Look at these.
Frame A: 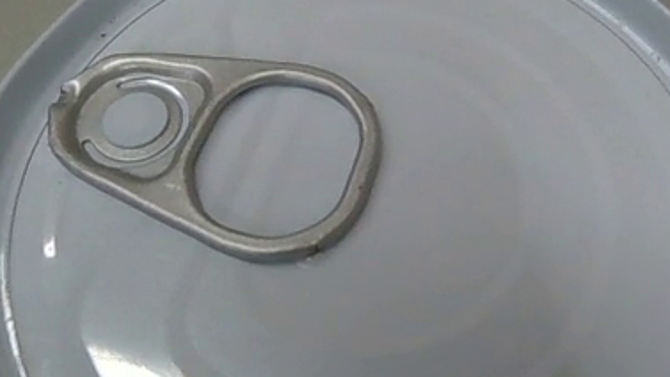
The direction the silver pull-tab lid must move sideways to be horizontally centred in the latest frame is right.
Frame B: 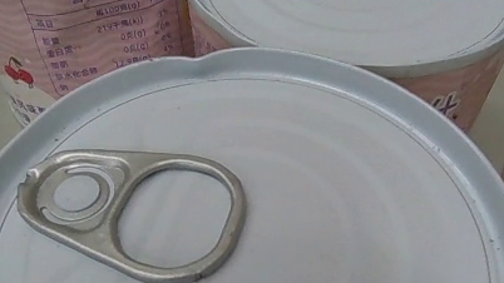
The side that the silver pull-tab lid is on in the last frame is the left.
